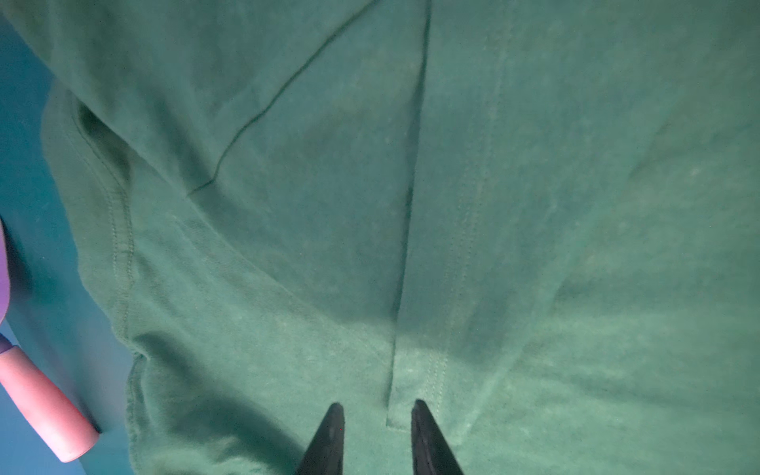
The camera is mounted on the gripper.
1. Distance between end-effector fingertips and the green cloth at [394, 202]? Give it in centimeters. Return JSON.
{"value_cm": 7.1}
